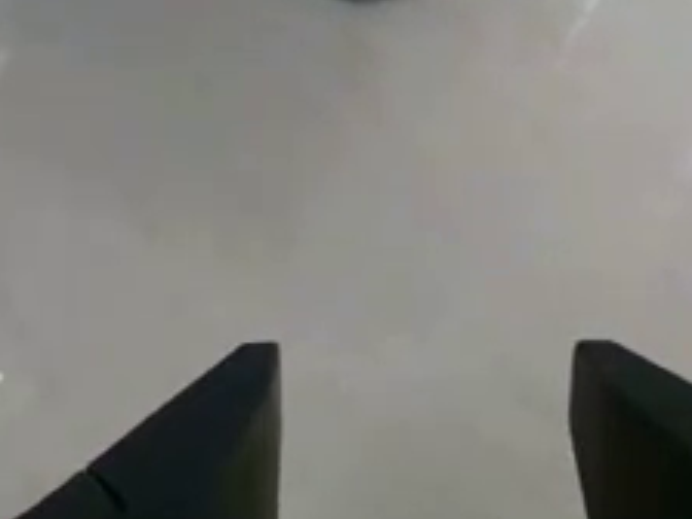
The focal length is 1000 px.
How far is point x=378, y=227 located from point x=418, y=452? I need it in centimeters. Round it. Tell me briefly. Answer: approx 8 cm
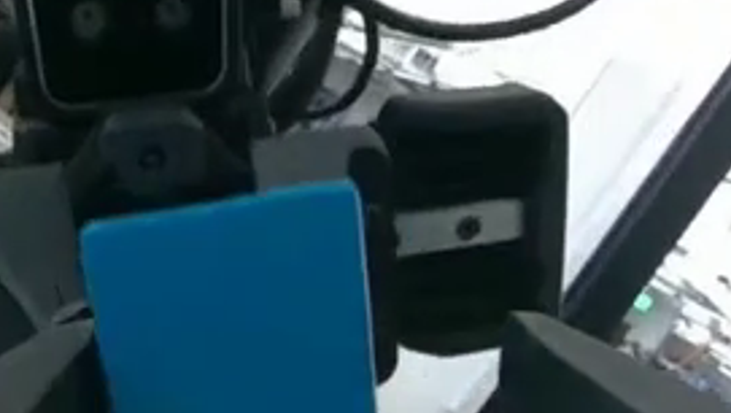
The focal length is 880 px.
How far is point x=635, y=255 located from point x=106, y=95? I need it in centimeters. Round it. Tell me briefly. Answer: approx 49 cm
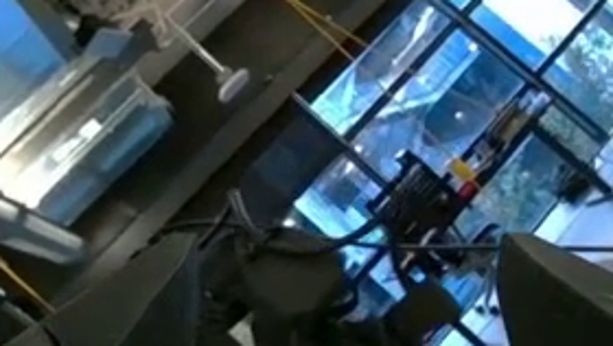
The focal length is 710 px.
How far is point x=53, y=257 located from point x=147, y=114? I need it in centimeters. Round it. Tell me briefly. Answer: approx 103 cm
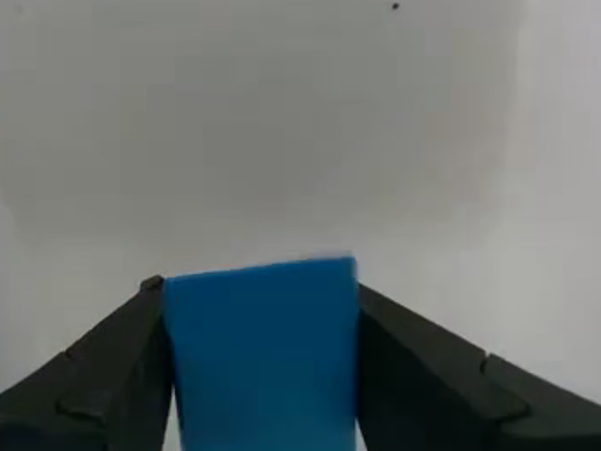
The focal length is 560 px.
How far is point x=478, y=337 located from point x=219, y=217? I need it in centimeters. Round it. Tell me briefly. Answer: approx 8 cm
